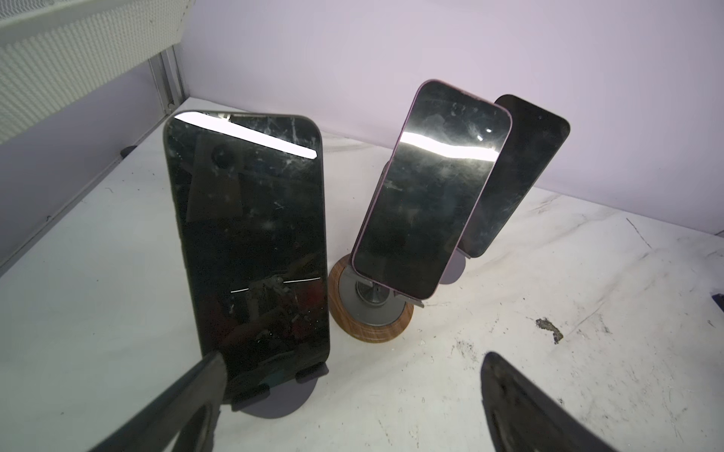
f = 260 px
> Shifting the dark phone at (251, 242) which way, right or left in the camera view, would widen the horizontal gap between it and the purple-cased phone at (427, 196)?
left
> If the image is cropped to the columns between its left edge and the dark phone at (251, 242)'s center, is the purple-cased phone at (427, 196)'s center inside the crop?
no
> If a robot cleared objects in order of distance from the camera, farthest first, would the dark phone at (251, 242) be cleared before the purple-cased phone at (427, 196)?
no
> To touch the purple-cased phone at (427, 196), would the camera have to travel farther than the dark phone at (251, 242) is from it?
yes
